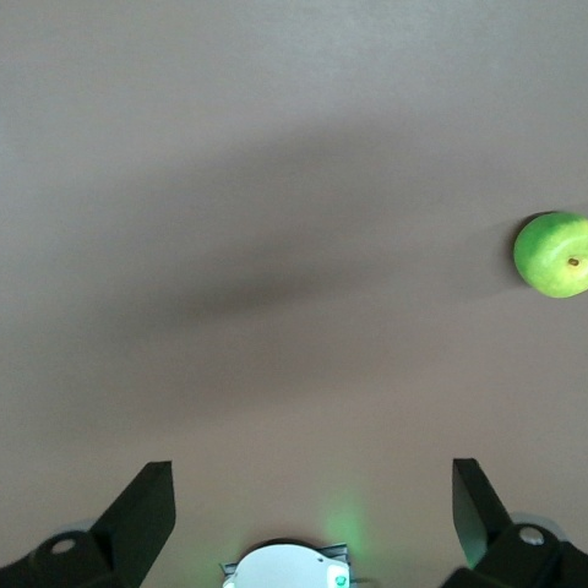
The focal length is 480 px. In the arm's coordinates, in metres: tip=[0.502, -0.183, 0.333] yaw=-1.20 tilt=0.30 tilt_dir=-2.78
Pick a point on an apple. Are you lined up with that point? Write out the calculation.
Apple: at (561, 256)
Going straight down, the gripper lands at: (330, 217)
Error right in the picture ≈ 0.211 m
Error up in the picture ≈ -0.022 m
Picture right, in the arm's axes = (cos(yaw), sin(yaw)) = (cos(-1.20), sin(-1.20)) = (0.362, -0.932)
Picture up, in the arm's axes = (-sin(yaw), cos(yaw)) = (0.932, 0.362)
Move = error right × picture right + error up × picture up = 0.211 × (0.362, -0.932) + (-0.022) × (0.932, 0.362) = (0.056, -0.205) m
Goal = tip + move = (0.502, -0.183) + (0.056, -0.205) = (0.558, -0.388) m
Length of the move = √(0.056² + (-0.205)²) = 0.213 m
Lined up (within 0.02 m)? 0.213 ≥ 0.02, so no
